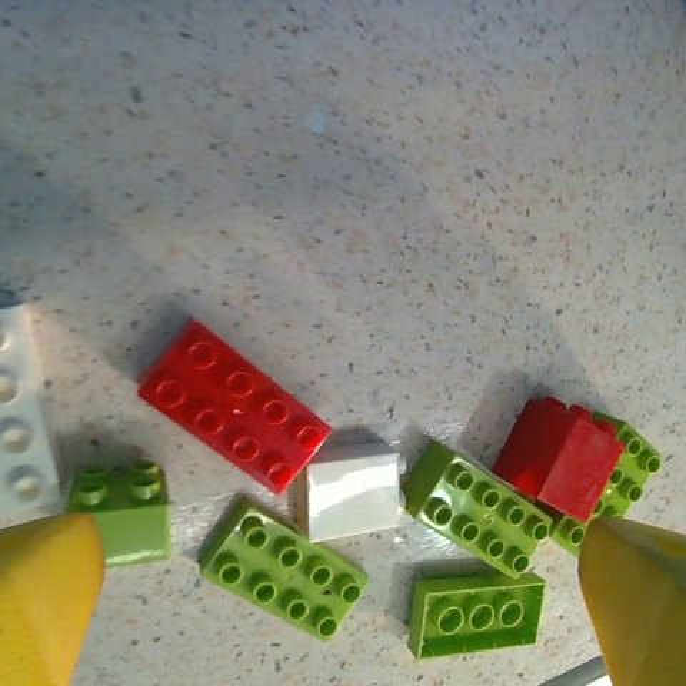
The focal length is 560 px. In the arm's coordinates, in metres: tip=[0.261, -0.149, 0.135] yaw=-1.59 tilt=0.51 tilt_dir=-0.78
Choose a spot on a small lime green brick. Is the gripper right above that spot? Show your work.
Small lime green brick: pixel (126, 499)
Spot straight below the gripper: (230, 411)
Gap right in the picture ≈ -0.034 m
Gap up in the picture ≈ -0.025 m
Picture right, in the arm's axes = (cos(yaw), sin(yaw)) = (cos(-1.59), sin(-1.59)) = (-0.019, -1.000)
Picture up, in the arm's axes = (-sin(yaw), cos(yaw)) = (1.000, -0.019)
Move = gap right × picture right + gap up × picture up = -0.034 × (-0.019, -1.000) + (-0.025) × (1.000, -0.019) = (-0.024, 0.034) m
Target = tip + move = (0.261, -0.149) + (-0.024, 0.034) = (0.237, -0.115) m
Distance to move = √((-0.024)² + 0.034²) = 0.042 m
Lined up (within 0.02 m)? 0.042 ≥ 0.02, so no
